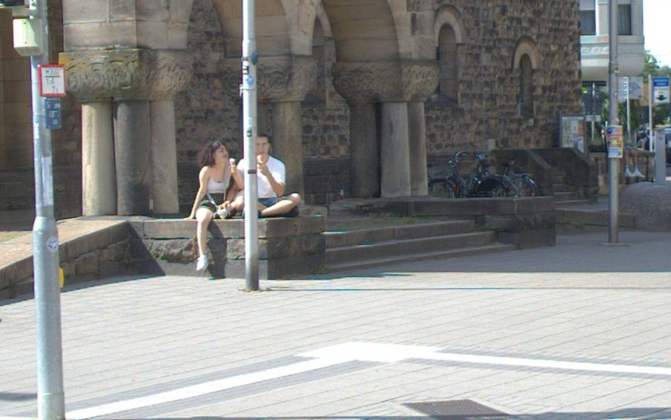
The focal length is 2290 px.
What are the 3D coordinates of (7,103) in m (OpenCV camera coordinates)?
(-4.61, -1.49, 32.35)

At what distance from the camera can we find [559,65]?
5261cm

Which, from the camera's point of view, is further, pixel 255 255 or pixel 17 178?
pixel 17 178

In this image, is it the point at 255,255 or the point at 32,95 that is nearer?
the point at 255,255

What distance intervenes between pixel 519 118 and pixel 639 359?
104 ft

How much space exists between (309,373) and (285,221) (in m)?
7.86

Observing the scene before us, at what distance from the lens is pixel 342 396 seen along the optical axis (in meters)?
15.4

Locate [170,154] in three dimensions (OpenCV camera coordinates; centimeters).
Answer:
(-185, -62, 2572)

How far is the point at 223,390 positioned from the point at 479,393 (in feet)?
5.83

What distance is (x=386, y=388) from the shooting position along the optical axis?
15775 millimetres

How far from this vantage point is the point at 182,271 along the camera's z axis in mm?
24643

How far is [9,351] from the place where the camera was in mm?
18335

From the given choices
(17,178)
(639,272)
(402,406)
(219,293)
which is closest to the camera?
(402,406)

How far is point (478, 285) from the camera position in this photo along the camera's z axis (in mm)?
22716

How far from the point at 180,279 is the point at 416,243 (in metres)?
4.37

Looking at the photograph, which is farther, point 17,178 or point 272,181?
point 17,178

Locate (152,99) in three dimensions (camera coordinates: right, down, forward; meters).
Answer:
(-2.04, -1.21, 25.52)

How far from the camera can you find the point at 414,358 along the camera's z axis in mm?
17409

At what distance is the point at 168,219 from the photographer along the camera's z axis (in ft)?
82.8

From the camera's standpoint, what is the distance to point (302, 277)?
2367 cm

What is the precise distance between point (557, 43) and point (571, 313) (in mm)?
32880

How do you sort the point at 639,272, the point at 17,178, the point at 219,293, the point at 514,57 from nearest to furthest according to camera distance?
the point at 219,293 → the point at 639,272 → the point at 17,178 → the point at 514,57

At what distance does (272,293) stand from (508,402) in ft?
24.4
